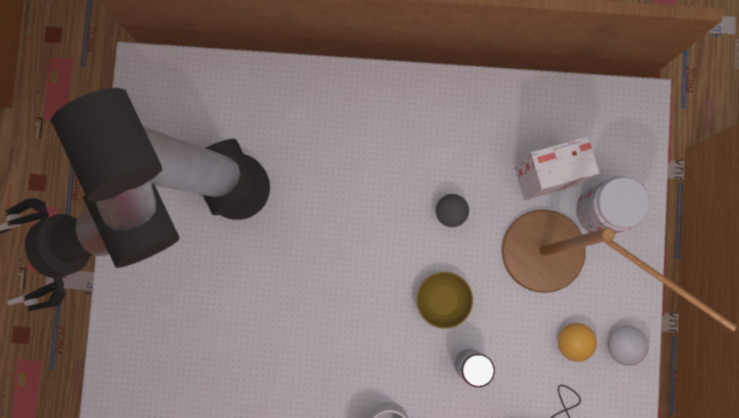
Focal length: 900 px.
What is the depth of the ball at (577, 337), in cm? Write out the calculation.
Real span ≈ 6.3 cm
Opposite edges: (577, 323), (577, 361)
Span in the image = 361 − 323 = 38 px
Distance = focal length × real span ÷ span in the image = 900 × 6.3 ÷ 38 = 149.2 cm
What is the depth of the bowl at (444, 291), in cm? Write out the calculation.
Real span ≈ 9.6 cm
Opposite edges: (444, 272), (444, 328)
Span in the image = 328 − 272 = 56 px
Distance = focal length × real span ÷ span in the image = 900 × 9.6 ÷ 56 = 154.3 cm
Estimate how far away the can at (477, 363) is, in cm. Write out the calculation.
Real span ≈ 5.2 cm
Opposite edges: (462, 379), (486, 355)
Span in the image = √((486 − 462)² + (379 − 355)²) = 34 px
Distance = focal length × real span ÷ span in the image = 900 × 5.2 ÷ 34 = 137.6 cm
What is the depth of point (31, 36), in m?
2.308
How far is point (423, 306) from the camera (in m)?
1.526
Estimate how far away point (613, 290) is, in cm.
154.2
